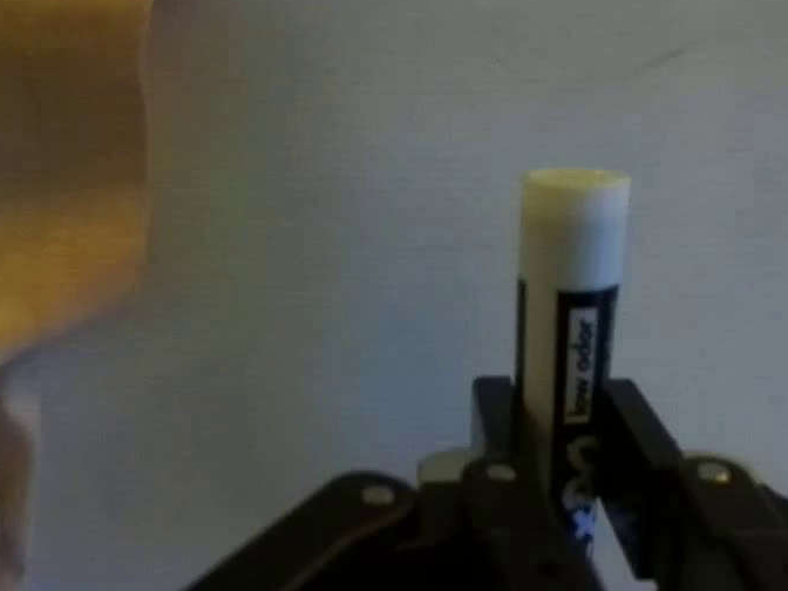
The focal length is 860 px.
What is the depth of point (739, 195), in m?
0.202
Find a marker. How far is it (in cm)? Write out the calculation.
Location: (571, 253)
Edge pixels: (516, 351), (609, 358)
Apparent size = √((609 − 516)² + (358 − 351)²) = 93 px
Physical size ≈ 1.7 cm
Depth = focal length × physical size / apparent size = 860 × 1.7 / 93 = 15.7 cm
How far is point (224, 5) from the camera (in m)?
0.179
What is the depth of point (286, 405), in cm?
20.8
